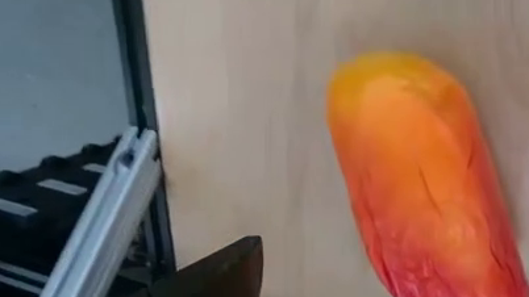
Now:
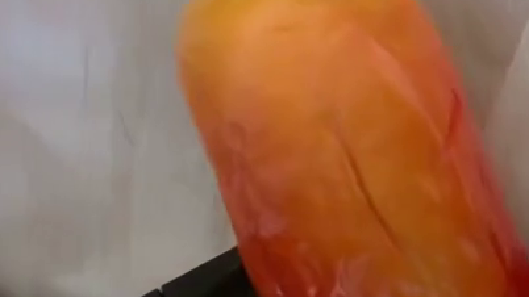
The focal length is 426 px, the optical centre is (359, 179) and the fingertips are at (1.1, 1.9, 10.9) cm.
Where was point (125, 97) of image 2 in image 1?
[295, 155]
